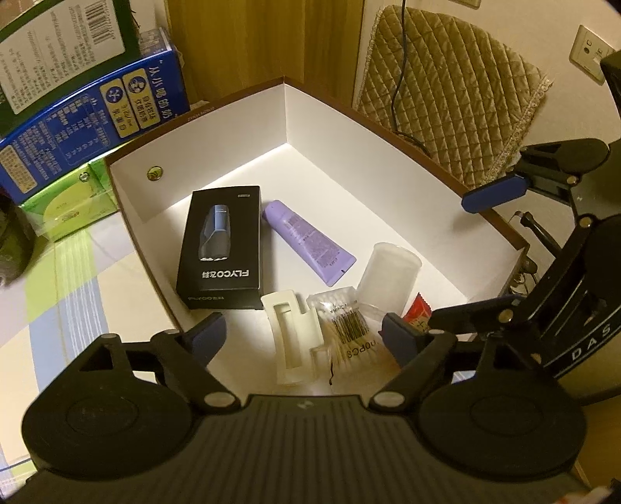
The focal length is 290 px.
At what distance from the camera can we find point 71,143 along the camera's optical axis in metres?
0.245

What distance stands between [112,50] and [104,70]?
0.025 metres

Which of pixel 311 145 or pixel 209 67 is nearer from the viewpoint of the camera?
pixel 311 145

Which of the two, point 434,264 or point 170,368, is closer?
point 170,368

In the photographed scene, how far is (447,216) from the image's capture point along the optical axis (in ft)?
0.843

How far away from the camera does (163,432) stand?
4.4 cm

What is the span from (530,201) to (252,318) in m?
0.663

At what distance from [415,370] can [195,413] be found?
59 mm

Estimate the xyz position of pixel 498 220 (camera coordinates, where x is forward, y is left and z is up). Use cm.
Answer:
(21.1, -16.9, 2.4)

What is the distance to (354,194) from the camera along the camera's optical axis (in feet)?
1.207

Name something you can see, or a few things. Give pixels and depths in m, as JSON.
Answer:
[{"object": "quilted cushion", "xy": [446, 97], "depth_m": 0.515}, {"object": "checked cloth", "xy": [58, 291], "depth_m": 0.284}, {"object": "red snack packet", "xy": [417, 312], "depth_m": 0.259}, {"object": "cream hair clip", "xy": [291, 333], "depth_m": 0.250}, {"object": "cotton-swab packet", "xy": [345, 330], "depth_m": 0.240}, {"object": "black FLYCO carton", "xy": [221, 248], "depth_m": 0.271}]

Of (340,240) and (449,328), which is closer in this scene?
(449,328)

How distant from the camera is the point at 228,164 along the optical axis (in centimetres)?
37.7

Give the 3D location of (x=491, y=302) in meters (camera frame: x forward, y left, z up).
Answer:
(0.112, -0.086, -0.026)

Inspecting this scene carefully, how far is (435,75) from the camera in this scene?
505 mm

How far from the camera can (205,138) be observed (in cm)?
32.2

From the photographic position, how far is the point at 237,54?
0.489 m

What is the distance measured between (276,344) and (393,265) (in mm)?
145
